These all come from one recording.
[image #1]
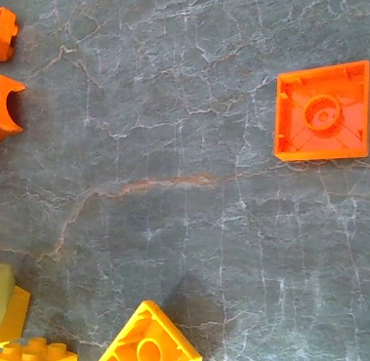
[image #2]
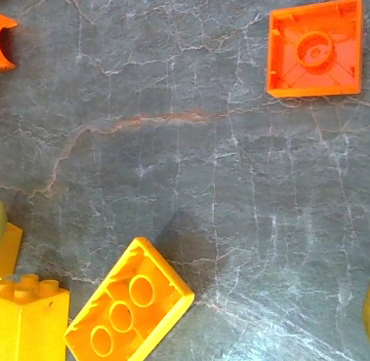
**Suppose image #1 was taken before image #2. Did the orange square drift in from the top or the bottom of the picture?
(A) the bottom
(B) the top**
A

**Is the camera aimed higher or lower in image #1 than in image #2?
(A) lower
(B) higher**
B

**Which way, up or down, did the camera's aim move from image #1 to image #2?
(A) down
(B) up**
A

